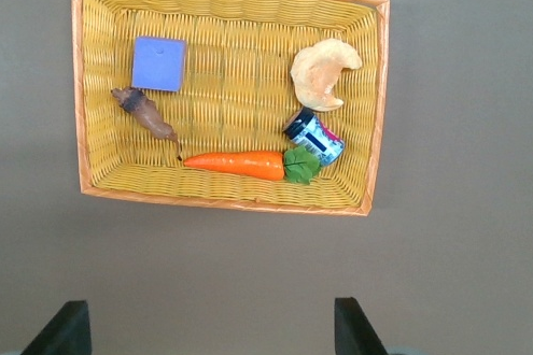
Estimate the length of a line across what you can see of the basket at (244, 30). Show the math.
True size: about 39.7 cm
Edges: (74, 83), (383, 107)
Size in the image = sqrt((383 - 74)^2 + (107 - 83)^2) = 310 px
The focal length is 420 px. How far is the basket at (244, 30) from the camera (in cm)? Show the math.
Distance from the camera = focal length * true size / size in the image = 420 * 39.7 / 310 = 53.8 cm
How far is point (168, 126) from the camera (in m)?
0.567
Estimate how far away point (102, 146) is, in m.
0.570
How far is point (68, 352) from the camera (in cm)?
13.0
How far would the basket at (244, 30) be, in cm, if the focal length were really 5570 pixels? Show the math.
Distance from the camera = focal length * true size / size in the image = 5570 * 39.7 / 310 = 713.3 cm
